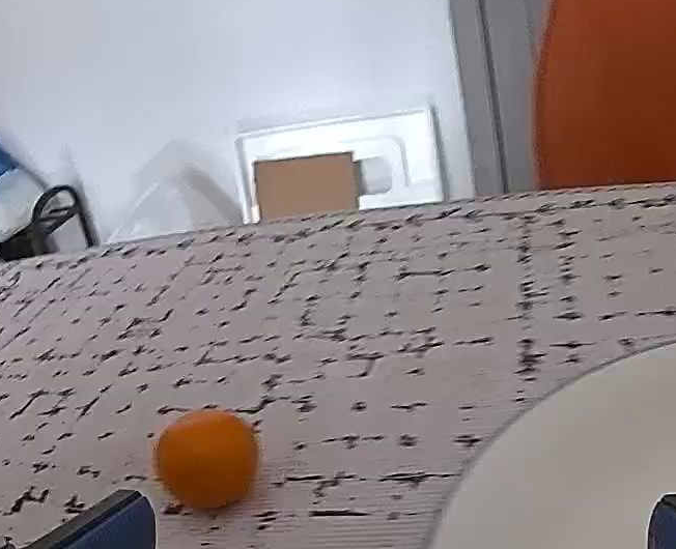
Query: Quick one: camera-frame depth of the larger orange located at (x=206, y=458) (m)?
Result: 0.260
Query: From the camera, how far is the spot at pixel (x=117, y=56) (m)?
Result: 1.783
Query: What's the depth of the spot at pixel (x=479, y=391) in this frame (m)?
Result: 0.301
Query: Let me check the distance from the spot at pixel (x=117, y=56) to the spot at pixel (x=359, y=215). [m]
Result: 1.467
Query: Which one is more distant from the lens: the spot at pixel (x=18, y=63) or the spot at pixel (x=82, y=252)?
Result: spot at pixel (x=18, y=63)
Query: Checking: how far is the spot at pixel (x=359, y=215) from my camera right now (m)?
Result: 0.516
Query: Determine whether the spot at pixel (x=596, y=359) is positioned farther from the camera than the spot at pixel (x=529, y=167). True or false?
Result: false
